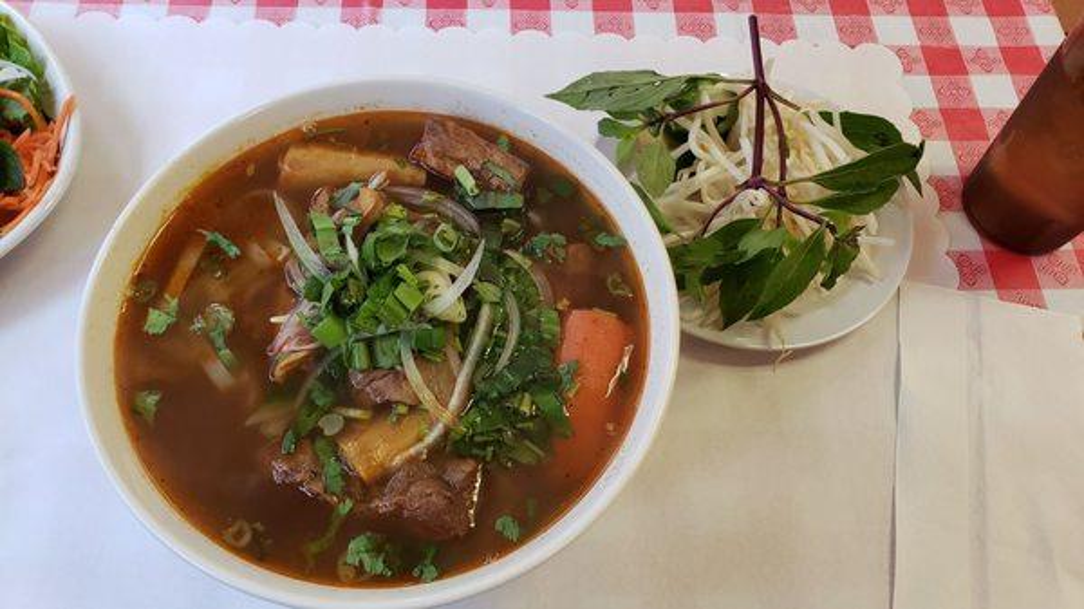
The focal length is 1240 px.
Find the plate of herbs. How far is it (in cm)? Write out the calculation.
Location: (763, 197)
Endpoints: (589, 74), (889, 299)
Apparent size = √((889 − 589)² + (299 − 74)²) = 375 px
Physical size ≈ 15.5 cm
Distance from the camera = focal length × physical size / apparent size = 1240 × 15.5 / 375 = 51.3 cm
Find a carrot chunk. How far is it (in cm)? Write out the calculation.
Location: (591, 387)
Endpoints: (577, 477), (598, 309)
Apparent size = √((598 − 577)² + (477 − 309)²) = 169 px
Physical size ≈ 6.3 cm
Distance from the camera = focal length × physical size / apparent size = 1240 × 6.3 / 169 = 46.2 cm
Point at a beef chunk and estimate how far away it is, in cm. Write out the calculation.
Location: (468, 154)
Endpoints: (421, 138), (526, 178)
Apparent size = √((526 − 421)² + (178 − 138)²) = 112 px
Physical size ≈ 4.4 cm
Distance from the camera = focal length × physical size / apparent size = 1240 × 4.4 / 112 = 48.7 cm
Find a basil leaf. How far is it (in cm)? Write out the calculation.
Location: (622, 91)
Endpoints: (546, 96), (705, 78)
Apparent size = √((705 − 546)² + (96 − 78)²) = 160 px
Physical size ≈ 6.5 cm
Distance from the camera = focal length × physical size / apparent size = 1240 × 6.5 / 160 = 50.4 cm
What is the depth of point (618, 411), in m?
0.454
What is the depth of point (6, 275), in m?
0.531
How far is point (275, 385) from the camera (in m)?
0.456
